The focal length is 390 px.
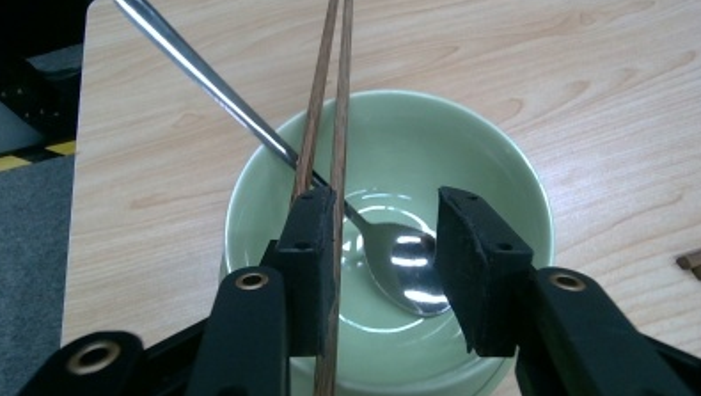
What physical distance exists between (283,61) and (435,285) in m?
0.203

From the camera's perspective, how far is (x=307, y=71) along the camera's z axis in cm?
28.1

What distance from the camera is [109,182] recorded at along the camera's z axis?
0.242 meters

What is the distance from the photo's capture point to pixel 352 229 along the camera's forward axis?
20.0 cm

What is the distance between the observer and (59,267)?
897 mm

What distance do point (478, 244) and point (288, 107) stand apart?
0.211m

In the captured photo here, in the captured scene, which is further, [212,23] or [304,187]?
[212,23]

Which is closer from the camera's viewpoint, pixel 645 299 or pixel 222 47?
pixel 645 299

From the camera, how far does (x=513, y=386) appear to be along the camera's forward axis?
0.175 meters

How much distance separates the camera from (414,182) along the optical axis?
0.659 ft

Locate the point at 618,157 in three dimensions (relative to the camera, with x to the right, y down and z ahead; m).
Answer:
(0.162, -0.025, 0.232)

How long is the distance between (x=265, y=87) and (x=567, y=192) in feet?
0.681

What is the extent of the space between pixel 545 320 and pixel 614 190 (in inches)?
7.84

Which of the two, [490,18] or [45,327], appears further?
[45,327]

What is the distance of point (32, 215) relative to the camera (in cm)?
97.2

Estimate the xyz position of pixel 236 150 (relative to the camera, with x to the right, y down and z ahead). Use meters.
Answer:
(-0.074, -0.031, 0.249)

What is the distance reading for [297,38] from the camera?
29.9cm

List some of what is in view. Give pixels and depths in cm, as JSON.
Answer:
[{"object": "pale green bowl", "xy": [469, 151], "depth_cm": 17.3}, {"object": "metal spoon", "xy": [398, 258], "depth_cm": 17.1}]
